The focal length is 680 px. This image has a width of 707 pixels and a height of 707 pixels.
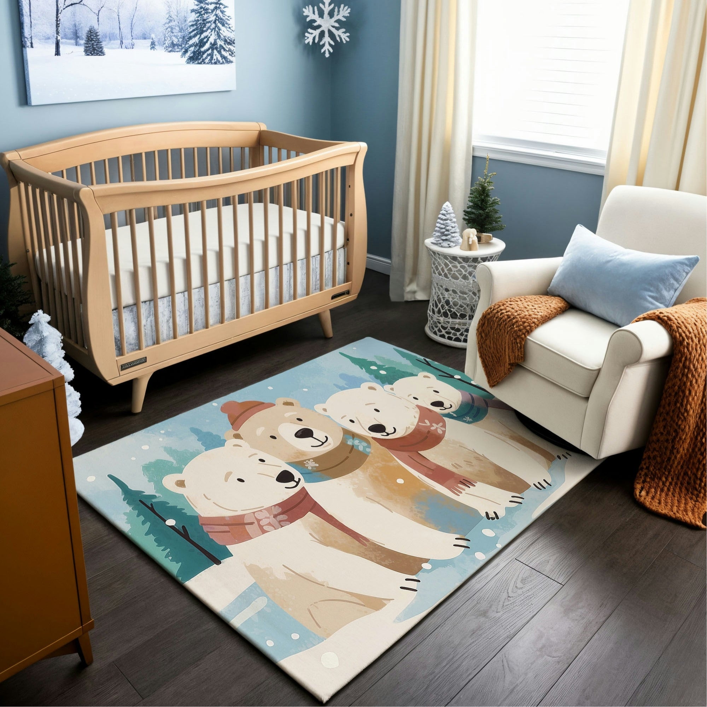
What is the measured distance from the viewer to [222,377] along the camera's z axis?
2.72 metres

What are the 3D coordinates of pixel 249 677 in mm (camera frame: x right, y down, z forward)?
(-224, 697, 1455)

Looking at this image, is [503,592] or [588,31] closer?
[503,592]

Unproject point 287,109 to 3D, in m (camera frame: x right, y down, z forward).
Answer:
(-0.35, -1.31, 3.64)

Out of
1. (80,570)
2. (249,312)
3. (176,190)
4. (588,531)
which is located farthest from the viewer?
(249,312)

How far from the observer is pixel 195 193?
7.74 ft

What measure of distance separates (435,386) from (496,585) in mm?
1062

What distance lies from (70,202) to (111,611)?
1.24m

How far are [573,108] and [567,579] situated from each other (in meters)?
2.15

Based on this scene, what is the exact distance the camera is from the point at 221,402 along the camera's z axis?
252cm

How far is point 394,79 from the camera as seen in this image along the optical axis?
354 centimetres

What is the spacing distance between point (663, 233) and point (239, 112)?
6.94ft

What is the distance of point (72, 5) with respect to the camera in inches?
103

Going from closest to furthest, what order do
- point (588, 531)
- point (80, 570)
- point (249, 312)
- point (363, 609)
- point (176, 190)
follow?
point (80, 570)
point (363, 609)
point (588, 531)
point (176, 190)
point (249, 312)

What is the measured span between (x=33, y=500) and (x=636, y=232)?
213cm

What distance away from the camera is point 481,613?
164 centimetres

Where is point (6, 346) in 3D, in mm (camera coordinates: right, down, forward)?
(-661, -12, 1287)

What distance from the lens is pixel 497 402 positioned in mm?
2586

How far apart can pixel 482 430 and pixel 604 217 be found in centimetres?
94

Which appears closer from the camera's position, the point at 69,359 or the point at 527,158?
the point at 69,359

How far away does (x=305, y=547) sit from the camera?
1823 mm

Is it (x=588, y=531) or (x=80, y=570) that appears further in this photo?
(x=588, y=531)

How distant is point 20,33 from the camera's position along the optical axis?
2533mm
